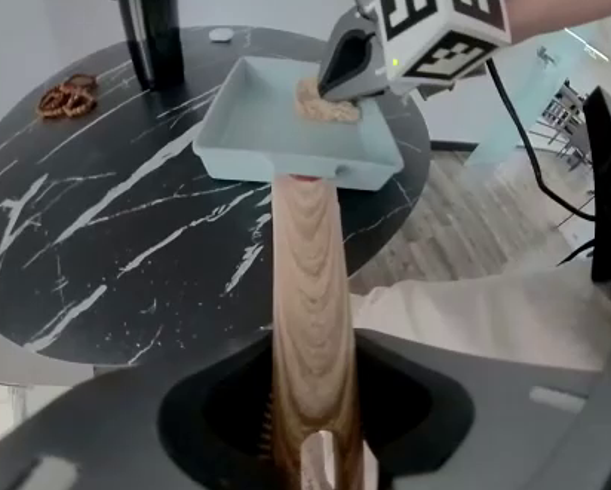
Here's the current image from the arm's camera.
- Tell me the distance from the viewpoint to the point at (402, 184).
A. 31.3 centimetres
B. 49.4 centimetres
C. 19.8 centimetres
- C
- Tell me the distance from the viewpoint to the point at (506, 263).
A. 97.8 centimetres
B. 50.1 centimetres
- A
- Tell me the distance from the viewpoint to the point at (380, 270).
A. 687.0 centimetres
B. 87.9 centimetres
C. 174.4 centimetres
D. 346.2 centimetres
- B
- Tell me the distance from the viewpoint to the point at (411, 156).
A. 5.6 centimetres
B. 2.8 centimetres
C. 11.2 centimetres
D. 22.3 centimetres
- D
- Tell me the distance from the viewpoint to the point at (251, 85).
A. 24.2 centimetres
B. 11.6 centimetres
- A
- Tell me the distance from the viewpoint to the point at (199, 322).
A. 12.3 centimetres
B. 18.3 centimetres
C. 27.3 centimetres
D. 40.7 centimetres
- A
